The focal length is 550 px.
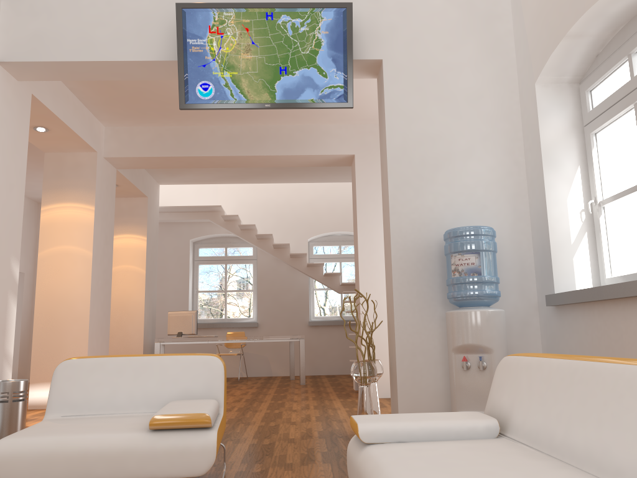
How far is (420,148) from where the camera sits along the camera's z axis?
4455 millimetres

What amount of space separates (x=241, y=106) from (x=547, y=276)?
268 centimetres

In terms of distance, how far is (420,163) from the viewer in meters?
4.43

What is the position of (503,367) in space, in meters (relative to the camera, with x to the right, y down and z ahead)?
(0.77, 0.53, 2.29)

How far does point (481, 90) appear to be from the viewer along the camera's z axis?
14.9 feet

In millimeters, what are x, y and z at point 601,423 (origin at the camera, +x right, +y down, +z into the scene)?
(776, 505, 1510)

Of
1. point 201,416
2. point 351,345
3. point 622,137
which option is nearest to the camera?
point 201,416

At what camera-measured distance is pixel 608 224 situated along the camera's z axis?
396 centimetres

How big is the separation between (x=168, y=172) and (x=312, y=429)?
18.7 feet

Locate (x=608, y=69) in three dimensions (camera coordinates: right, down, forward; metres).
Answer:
(2.01, -1.17, 3.82)

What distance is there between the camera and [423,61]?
4587mm

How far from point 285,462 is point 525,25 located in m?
3.73

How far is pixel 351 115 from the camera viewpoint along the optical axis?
6.77 m

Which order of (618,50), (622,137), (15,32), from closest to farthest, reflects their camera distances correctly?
(618,50), (622,137), (15,32)

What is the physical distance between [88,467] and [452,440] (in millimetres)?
1486

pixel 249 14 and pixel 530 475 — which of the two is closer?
pixel 530 475

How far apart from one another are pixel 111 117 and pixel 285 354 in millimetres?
5554

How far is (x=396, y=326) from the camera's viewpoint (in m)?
4.21

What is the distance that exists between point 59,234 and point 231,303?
6387 mm

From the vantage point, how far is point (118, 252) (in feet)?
28.6

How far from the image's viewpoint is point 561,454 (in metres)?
1.65

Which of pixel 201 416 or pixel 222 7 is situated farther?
pixel 222 7
